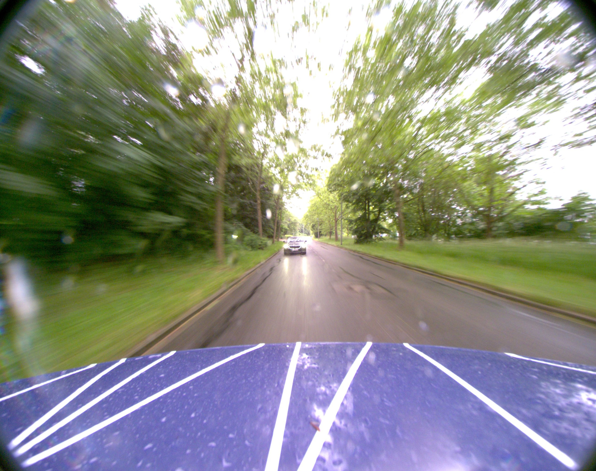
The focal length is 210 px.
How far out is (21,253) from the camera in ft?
13.9

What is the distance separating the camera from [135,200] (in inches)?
244

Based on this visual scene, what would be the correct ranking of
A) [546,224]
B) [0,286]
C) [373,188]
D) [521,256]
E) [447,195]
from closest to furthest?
[0,286] → [521,256] → [546,224] → [373,188] → [447,195]

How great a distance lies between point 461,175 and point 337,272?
23.8 m

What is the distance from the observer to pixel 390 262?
38.3 ft

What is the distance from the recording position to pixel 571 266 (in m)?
6.55

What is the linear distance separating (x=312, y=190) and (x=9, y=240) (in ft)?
134

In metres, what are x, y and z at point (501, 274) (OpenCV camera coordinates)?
(7.25, 1.31, 7.49)

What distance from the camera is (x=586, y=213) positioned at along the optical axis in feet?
56.0

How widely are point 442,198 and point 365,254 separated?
20991mm

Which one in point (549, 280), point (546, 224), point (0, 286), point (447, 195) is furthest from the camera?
point (447, 195)

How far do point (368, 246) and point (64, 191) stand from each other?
21.6 metres

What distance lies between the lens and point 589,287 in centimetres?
527

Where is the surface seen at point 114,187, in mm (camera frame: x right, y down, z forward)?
(-4746, -1281, 5373)

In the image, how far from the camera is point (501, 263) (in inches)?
339

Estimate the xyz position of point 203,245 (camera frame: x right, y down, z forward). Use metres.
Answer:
(-6.07, 0.47, 13.28)

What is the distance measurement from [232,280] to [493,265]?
10.5m

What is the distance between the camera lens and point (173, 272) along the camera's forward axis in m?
8.15

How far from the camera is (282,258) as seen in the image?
50.6 ft

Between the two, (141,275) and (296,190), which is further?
(296,190)

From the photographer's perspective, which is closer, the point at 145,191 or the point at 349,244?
the point at 145,191

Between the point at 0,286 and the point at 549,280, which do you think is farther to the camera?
the point at 549,280

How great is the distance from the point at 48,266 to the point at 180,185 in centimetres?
439
